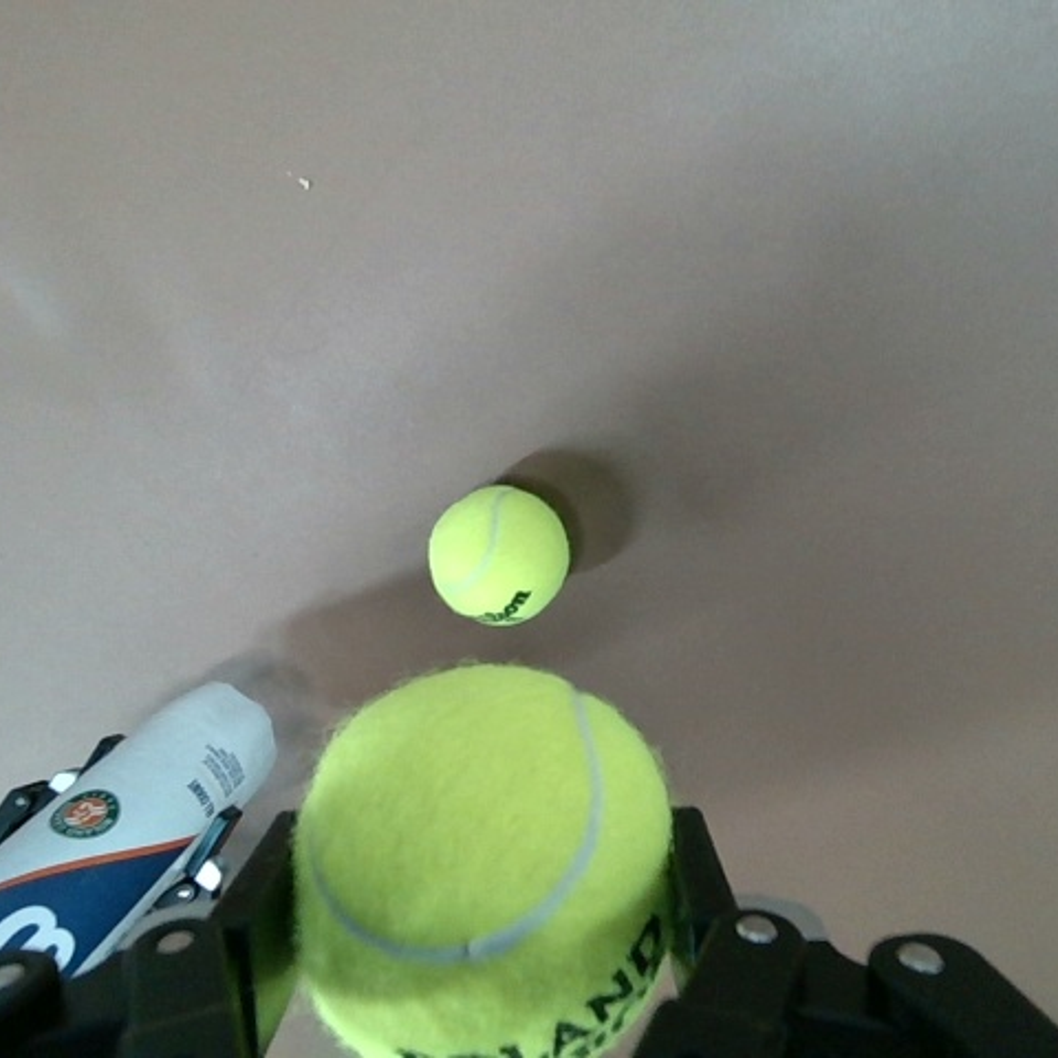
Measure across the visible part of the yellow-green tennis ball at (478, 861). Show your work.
Real size ≈ 5.7 cm
Endpoints: (296, 861), (666, 861)
Size in pixels = 666 − 296 = 370 px
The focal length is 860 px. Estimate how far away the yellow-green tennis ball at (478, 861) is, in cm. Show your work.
Distance = focal length × real size / size in pixels = 860 × 5.7 / 370 = 13.2 cm
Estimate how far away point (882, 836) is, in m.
0.458
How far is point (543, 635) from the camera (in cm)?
47.4
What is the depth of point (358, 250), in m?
0.411
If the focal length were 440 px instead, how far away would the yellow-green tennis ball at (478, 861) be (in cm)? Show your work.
Distance = focal length × real size / size in pixels = 440 × 5.7 / 370 = 6.8 cm
